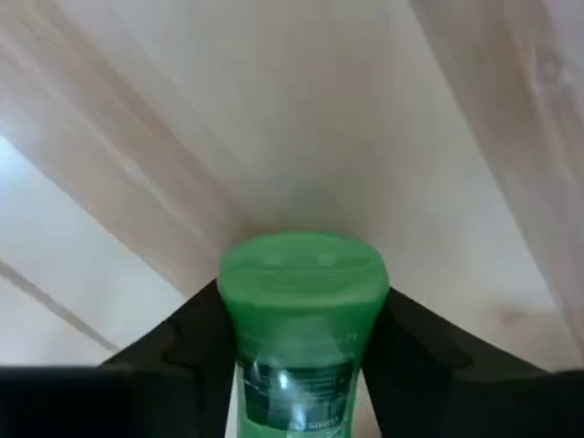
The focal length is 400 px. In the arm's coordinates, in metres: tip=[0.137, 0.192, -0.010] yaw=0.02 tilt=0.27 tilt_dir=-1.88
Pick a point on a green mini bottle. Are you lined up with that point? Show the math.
Green mini bottle: pixel (302, 280)
Going straight down, the gripper lands at: (296, 288)
Gap right in the image ≈ -0.001 m
Gap up in the image ≈ 0.021 m
Image right, in the arm's axes = (cos(yaw), sin(yaw)) = (cos(0.02), sin(0.02)) = (1.000, 0.020)
Image up, in the arm's axes = (-sin(yaw), cos(yaw)) = (-0.020, 1.000)
Move = gap right · image right + gap up · image up = -0.001 · (1.000, 0.020) + 0.021 · (-0.020, 1.000) = (-0.001, 0.021) m
Target = tip + move = (0.137, 0.192) + (-0.001, 0.021) = (0.136, 0.213) m
Distance to move = √((-0.001)² + 0.021²) = 0.021 m
Lined up (within 0.02 m)? 0.021 ≥ 0.02, so no
